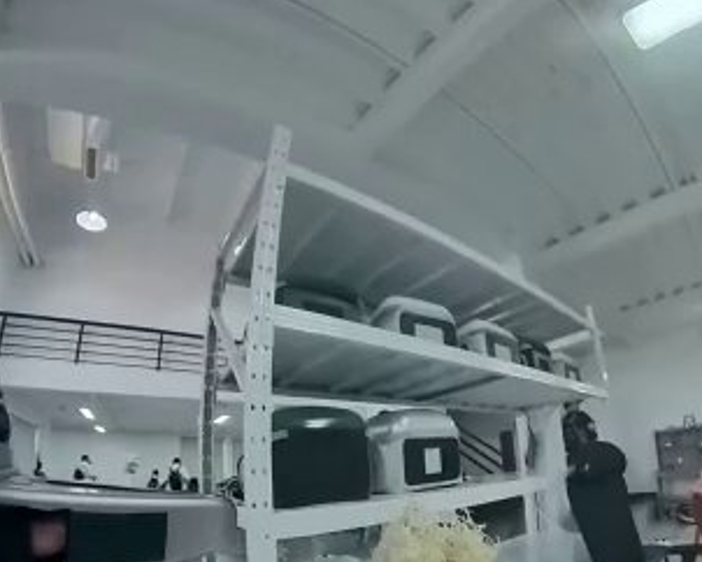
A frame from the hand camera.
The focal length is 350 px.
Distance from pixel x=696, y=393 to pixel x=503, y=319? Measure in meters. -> approx. 4.39 metres
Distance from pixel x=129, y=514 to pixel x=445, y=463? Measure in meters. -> approx. 1.06 metres
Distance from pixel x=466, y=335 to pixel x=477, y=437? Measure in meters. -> approx. 4.19 metres
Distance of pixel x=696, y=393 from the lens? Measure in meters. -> approx. 3.37 metres
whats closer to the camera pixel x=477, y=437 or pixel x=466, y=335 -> pixel x=466, y=335
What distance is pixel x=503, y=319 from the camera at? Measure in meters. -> approx. 1.82 metres
